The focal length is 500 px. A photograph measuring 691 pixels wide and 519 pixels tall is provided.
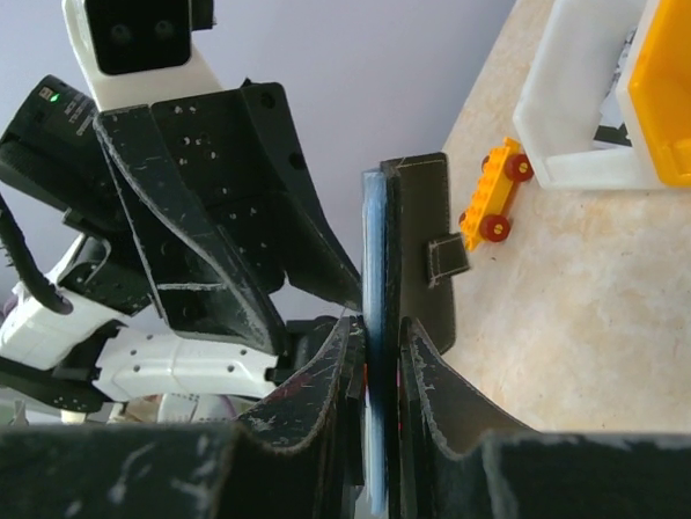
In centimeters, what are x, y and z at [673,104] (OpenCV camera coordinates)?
(19.0, -9.0, 27.0)

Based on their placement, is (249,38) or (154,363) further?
(249,38)

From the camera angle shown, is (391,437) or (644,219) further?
(644,219)

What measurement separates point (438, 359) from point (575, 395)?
281 mm

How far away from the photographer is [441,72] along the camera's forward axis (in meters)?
0.717

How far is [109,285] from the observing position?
0.352 meters

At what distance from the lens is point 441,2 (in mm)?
680

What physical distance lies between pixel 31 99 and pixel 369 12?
20.18 inches

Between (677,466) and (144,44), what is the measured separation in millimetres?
249

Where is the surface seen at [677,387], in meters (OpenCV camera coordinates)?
(0.190, 0.073, 0.267)

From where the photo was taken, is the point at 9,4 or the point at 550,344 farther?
the point at 9,4

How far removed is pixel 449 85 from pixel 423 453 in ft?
2.467

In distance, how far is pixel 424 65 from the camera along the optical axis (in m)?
0.710

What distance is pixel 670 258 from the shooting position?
11.76 inches

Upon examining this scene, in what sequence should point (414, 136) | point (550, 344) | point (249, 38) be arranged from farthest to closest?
point (414, 136), point (249, 38), point (550, 344)

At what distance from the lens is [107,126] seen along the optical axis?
210mm

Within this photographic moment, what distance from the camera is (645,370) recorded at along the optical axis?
11.43 inches

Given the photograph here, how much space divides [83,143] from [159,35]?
85mm

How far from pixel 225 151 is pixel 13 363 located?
1.247 ft

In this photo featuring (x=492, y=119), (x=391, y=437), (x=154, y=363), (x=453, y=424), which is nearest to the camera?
(x=453, y=424)

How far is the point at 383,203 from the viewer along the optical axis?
119 mm

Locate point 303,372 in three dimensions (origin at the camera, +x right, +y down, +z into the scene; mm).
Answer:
(-8, 23, 101)

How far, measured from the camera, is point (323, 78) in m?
0.701
